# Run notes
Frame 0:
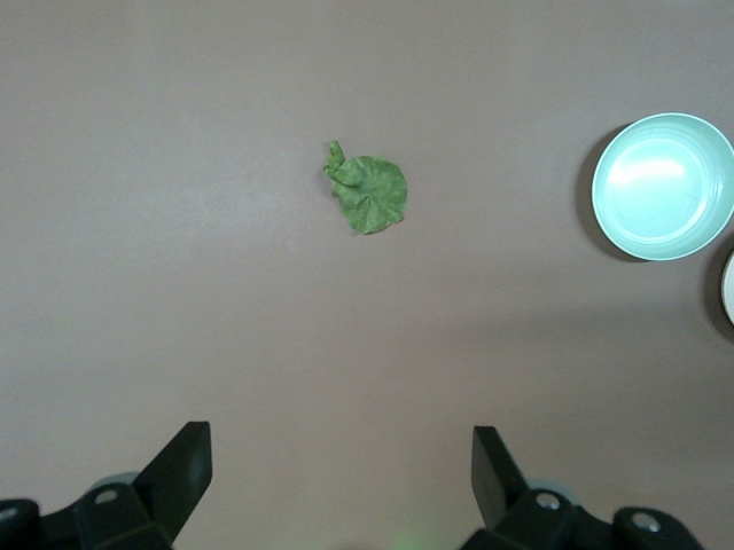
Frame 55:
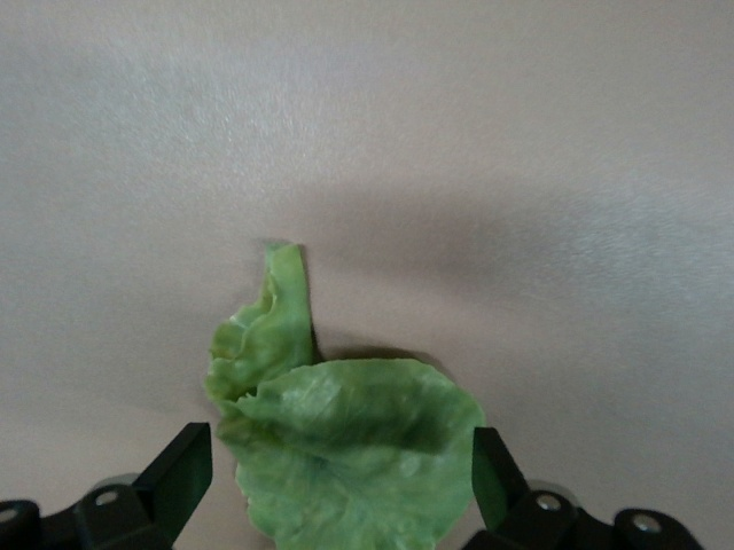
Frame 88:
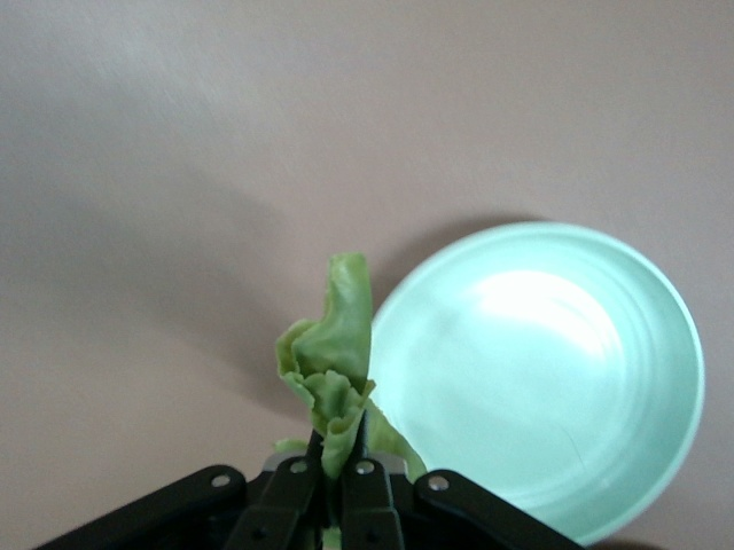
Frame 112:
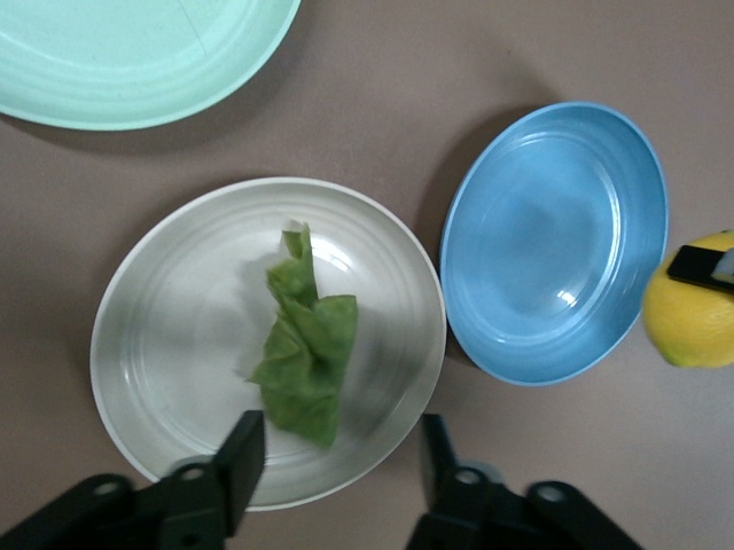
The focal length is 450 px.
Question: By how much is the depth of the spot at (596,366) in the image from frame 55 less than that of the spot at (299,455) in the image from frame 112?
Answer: 108 mm

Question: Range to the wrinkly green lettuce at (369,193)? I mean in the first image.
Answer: 620 mm

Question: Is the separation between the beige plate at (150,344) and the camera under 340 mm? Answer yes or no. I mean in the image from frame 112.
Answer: yes

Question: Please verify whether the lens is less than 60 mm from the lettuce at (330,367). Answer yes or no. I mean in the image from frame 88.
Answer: no

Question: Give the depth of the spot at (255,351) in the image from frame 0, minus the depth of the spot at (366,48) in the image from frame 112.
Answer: 422 mm

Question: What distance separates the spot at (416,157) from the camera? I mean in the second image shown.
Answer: 157 mm

